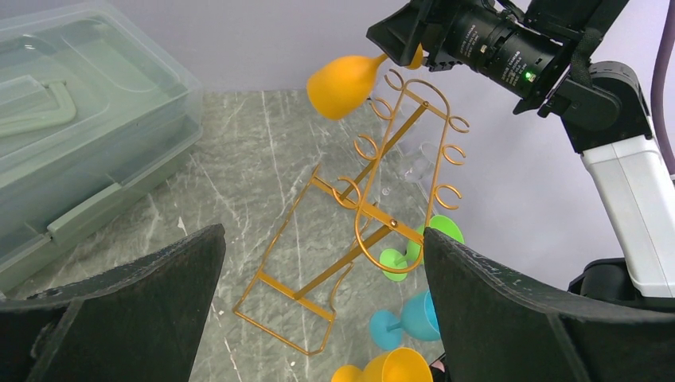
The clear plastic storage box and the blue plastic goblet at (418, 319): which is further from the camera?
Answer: blue plastic goblet
